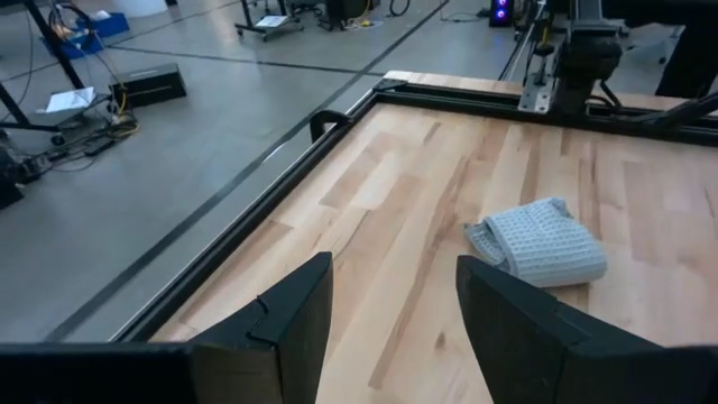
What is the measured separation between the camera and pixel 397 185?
54.9cm

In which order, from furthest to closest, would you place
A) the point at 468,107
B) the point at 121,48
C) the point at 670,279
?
the point at 121,48 > the point at 468,107 > the point at 670,279

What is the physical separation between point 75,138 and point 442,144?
282.2 cm

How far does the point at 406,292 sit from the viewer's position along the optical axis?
1.314 ft

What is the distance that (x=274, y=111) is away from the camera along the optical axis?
8.627ft

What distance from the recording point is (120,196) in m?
2.00

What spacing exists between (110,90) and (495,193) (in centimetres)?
329.5

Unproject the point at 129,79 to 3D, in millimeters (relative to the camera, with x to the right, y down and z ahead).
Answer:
(-1811, -987, 2800)

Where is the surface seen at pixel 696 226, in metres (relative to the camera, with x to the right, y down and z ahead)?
(0.407, 0.025, 0.438)

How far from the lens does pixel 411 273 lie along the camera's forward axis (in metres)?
0.42

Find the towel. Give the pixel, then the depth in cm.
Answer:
(539, 242), 36.8 cm

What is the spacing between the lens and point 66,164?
2319 mm

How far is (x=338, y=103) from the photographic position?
263.7 centimetres

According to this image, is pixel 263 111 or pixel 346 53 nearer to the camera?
pixel 263 111

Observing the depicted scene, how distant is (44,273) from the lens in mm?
1610

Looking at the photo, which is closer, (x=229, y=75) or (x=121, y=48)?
(x=229, y=75)

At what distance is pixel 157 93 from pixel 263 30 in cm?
136.6

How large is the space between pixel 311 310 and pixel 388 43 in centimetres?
380.5
